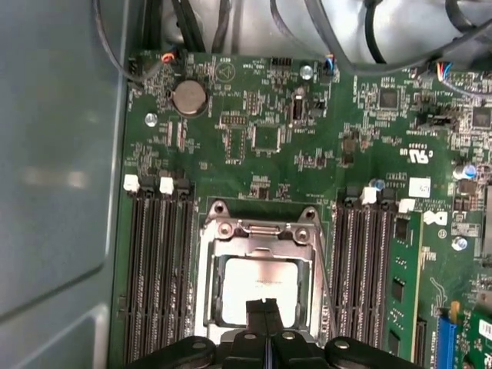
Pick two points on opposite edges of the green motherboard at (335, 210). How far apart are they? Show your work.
Actual size ≈ 22.6 cm
Edges: (119, 210), (486, 211)
Apparent size = sqrt((486 - 119)^2 + (211 - 210)^2) = 367 px
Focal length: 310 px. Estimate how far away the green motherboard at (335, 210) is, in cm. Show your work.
Distance = focal length * actual size / apparent size = 310 * 22.6 / 367 = 19.1 cm
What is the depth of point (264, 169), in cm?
18.9
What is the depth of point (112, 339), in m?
0.187
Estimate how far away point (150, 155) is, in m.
0.190
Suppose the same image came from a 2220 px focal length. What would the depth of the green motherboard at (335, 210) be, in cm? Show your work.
Distance = focal length * actual size / apparent size = 2220 * 22.6 / 367 = 136.7 cm
